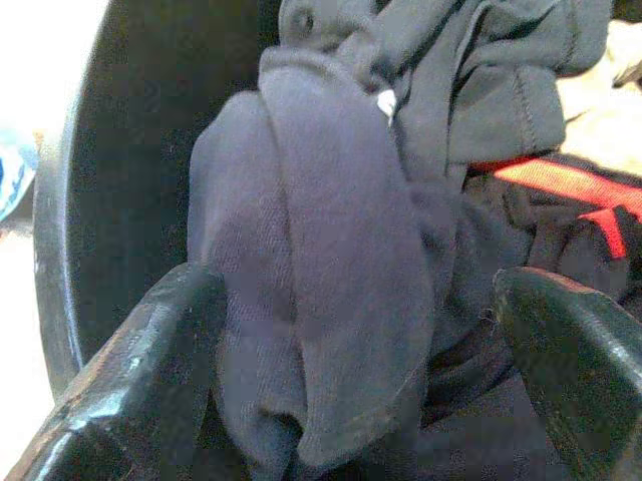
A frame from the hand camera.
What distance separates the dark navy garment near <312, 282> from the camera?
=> I'd estimate 10.1 centimeters.
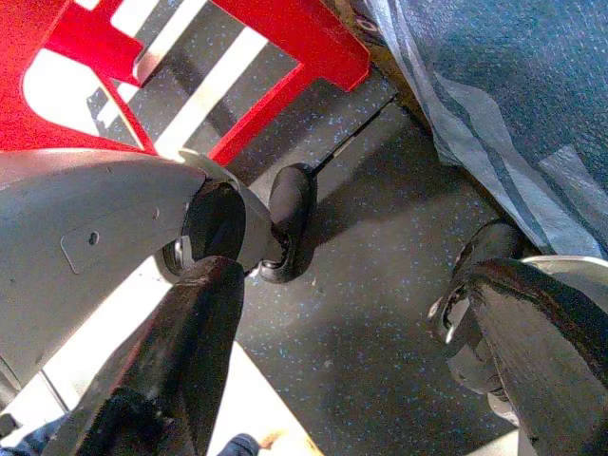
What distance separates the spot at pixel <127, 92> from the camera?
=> I'd estimate 77.7 centimeters.
